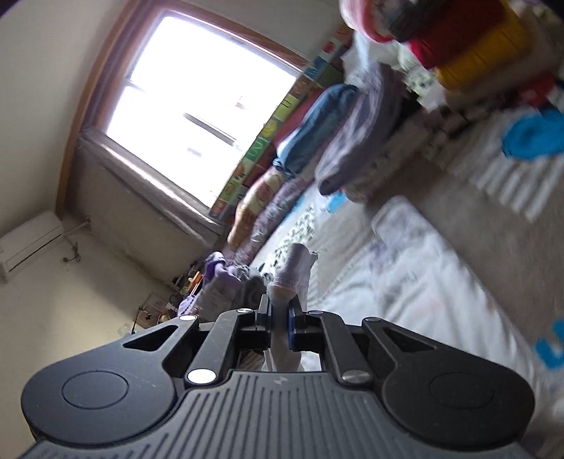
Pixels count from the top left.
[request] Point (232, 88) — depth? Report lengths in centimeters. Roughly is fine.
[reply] 165 cm
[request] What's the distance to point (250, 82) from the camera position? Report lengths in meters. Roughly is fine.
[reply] 1.63 m
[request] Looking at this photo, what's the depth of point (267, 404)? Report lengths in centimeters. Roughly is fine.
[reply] 5 cm
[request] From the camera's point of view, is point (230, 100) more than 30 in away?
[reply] yes
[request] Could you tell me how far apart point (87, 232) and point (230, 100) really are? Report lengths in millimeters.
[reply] 1905 mm
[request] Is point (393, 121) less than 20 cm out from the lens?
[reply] no
